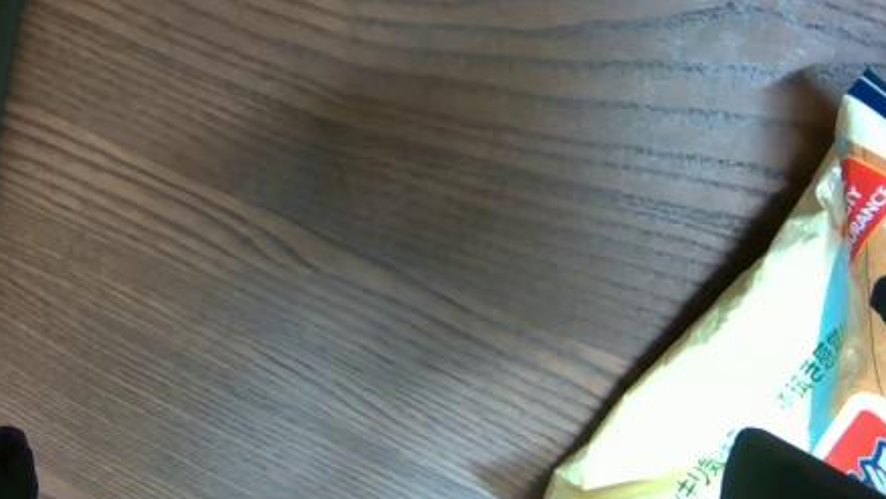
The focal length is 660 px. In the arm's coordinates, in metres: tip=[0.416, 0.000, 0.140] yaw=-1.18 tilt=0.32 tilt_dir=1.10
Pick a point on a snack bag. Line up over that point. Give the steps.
Snack bag: at (840, 354)
Going straight down, the gripper lands at: (449, 243)
Gap right in the image ≈ 0.115 m
Gap up in the image ≈ -0.018 m
Image right, in the arm's axes = (cos(yaw), sin(yaw)) = (cos(-1.18), sin(-1.18)) = (0.381, -0.925)
Image up, in the arm's axes = (-sin(yaw), cos(yaw)) = (0.925, 0.381)
Move = gap right × image right + gap up × image up = 0.115 × (0.381, -0.925) + (-0.018) × (0.925, 0.381) = (0.027, -0.113) m
New position = tip + move = (0.416, 0.000) + (0.027, -0.113) = (0.443, -0.113) m
Length of the move = √(0.027² + (-0.113)²) = 0.116 m
Lined up to begin with (within 0.02 m)? 0.116 ≥ 0.02, so no
